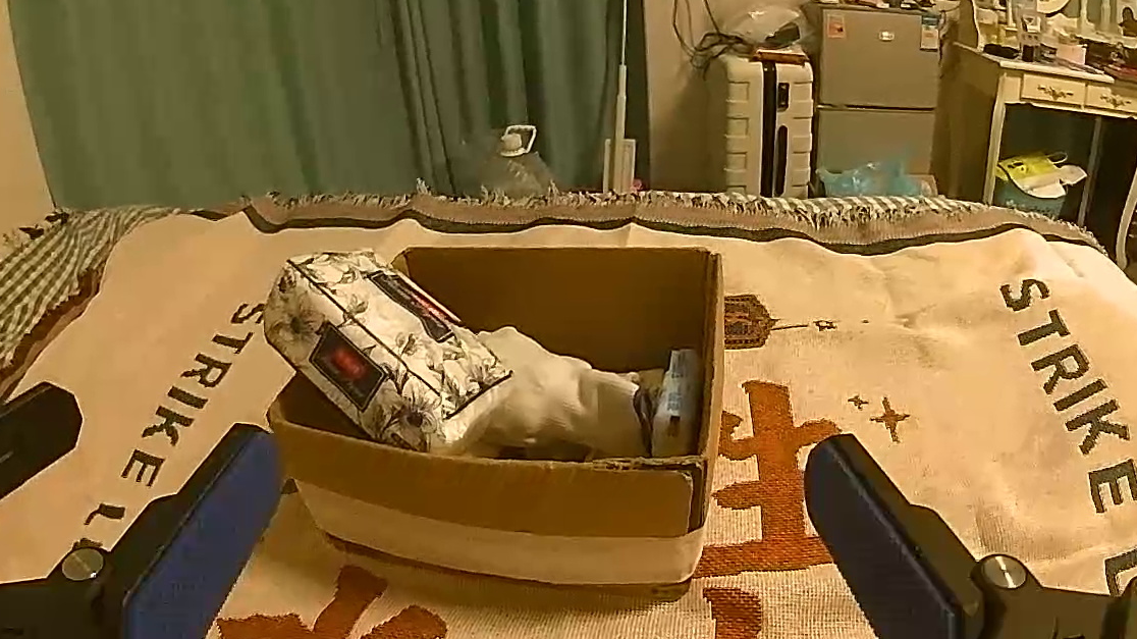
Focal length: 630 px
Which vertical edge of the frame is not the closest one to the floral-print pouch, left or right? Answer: Right.
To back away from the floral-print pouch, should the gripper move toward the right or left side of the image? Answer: Right.
